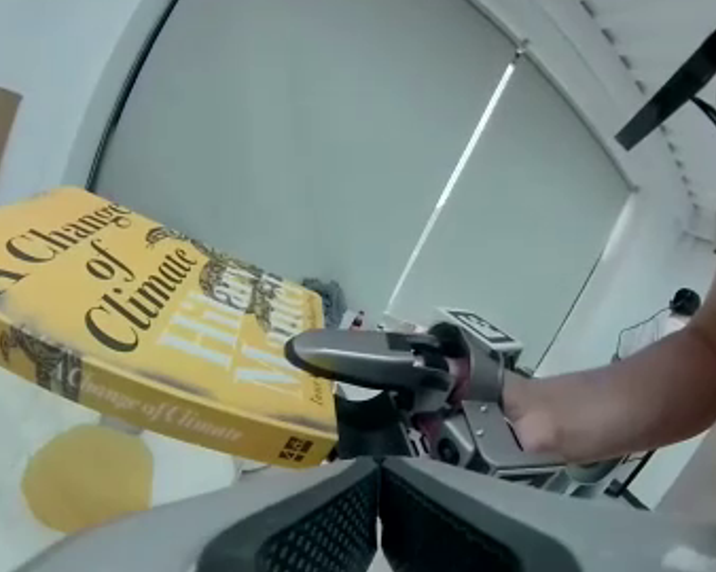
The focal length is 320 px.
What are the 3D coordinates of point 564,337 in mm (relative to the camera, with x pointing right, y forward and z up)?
(1871, 2532, -460)

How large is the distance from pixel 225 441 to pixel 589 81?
273.4cm

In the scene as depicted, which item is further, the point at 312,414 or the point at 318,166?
the point at 318,166

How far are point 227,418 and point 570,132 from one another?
8.602 feet

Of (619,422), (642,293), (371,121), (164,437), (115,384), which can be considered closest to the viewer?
(115,384)

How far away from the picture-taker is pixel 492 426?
17.1 cm

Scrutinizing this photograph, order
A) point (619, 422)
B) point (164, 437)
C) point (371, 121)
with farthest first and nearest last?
1. point (371, 121)
2. point (164, 437)
3. point (619, 422)

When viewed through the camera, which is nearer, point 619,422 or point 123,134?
point 619,422

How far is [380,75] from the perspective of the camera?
53.56 inches

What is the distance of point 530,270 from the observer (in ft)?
6.955

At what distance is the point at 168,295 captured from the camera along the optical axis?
17.9cm

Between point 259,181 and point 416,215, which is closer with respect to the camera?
point 259,181

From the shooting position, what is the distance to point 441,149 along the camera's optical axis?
1.592 m

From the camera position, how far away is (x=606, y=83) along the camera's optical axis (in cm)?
167.2

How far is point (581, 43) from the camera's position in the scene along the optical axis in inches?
60.07

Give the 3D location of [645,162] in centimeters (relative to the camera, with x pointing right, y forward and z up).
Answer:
(237.6, 200.6, 109.3)

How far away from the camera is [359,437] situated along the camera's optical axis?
0.681 ft

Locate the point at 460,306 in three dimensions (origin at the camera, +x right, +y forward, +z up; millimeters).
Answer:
(654, 1966, -126)

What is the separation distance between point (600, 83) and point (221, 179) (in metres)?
2.488

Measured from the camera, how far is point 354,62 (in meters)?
1.303

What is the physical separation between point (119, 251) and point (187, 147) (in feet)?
4.070

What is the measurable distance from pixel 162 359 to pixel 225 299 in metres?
0.067

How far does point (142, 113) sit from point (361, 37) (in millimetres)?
982
